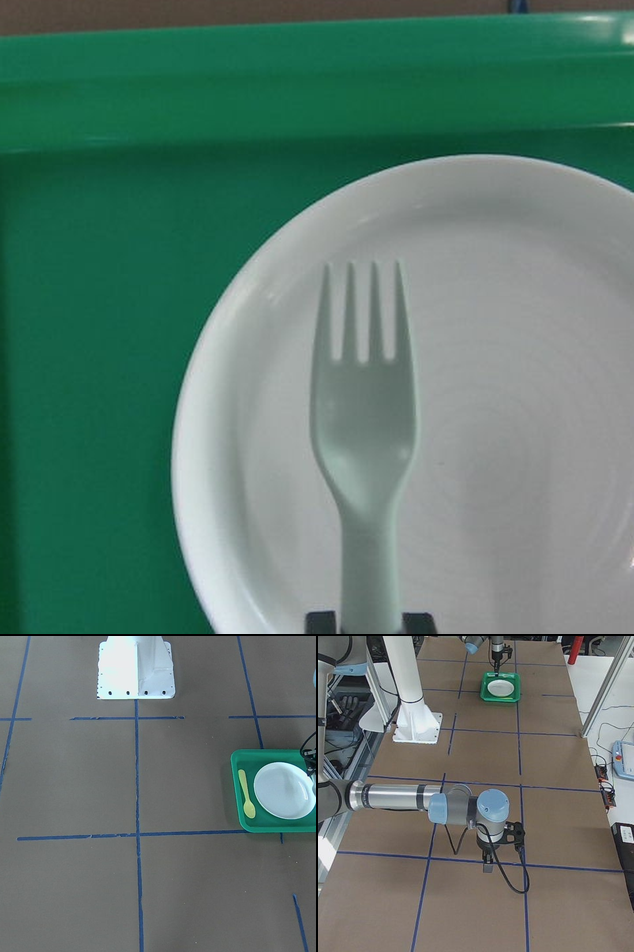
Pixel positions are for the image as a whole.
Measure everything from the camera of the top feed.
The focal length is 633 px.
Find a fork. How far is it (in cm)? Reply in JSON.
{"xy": [364, 431], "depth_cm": 18.3}
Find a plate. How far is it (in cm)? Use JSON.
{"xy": [542, 389], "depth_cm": 20.0}
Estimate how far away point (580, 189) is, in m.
0.189
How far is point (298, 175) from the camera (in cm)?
20.9
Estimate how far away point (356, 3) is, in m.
0.220
